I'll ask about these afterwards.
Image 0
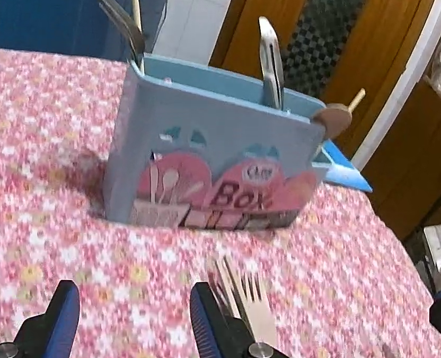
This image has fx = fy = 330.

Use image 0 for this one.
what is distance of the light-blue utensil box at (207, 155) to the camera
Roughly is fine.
22 cm, roughly.

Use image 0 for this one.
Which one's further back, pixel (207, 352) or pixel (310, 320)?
Looks like pixel (310, 320).

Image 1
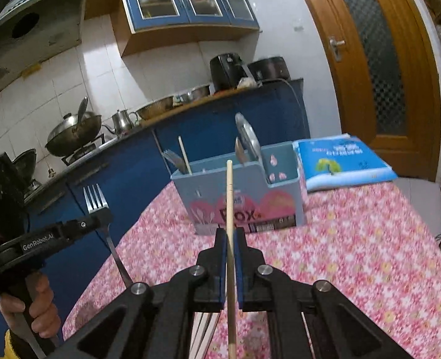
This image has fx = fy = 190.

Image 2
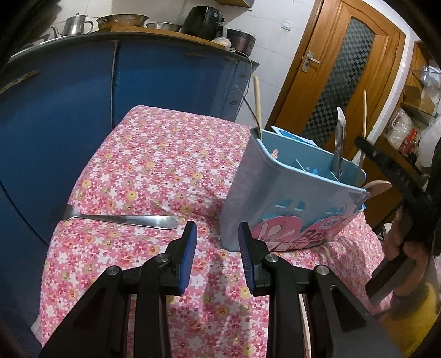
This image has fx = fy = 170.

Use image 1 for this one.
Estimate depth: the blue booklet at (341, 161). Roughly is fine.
About 36 cm from the camera.

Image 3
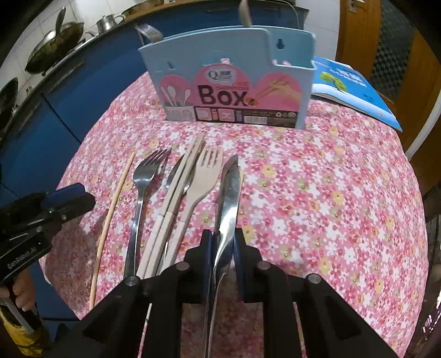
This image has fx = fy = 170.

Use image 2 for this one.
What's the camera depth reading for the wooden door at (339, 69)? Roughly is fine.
That's 83 cm.

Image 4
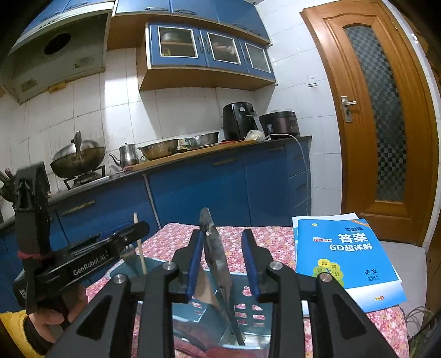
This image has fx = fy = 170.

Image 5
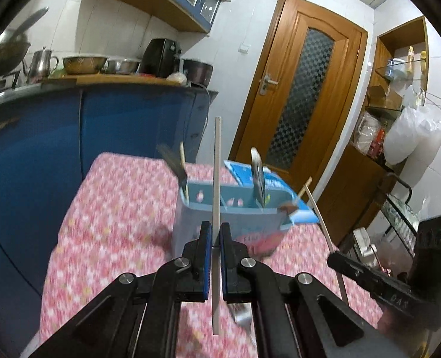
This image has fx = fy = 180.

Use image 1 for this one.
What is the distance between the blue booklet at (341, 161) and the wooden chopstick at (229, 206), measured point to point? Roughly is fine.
Straight line: 35 cm.

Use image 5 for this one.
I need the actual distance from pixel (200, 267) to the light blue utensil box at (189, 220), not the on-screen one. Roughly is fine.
~13 cm

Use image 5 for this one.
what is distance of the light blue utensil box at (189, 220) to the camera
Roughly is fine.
21 cm.

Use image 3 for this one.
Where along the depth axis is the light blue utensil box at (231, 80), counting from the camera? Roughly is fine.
14 cm.

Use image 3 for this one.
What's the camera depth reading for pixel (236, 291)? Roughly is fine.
Approximately 11 cm.

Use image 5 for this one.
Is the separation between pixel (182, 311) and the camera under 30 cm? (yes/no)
Yes

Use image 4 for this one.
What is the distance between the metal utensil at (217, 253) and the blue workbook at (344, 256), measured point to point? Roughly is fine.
roughly 25 cm

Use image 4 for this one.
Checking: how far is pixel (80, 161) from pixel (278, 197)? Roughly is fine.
About 111 cm.

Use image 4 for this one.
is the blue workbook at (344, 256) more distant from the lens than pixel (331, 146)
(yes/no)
No

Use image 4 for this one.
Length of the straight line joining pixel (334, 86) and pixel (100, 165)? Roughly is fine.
It comes to 162 cm.

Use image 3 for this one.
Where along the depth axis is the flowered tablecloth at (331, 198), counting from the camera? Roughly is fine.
I'd say 13 cm.

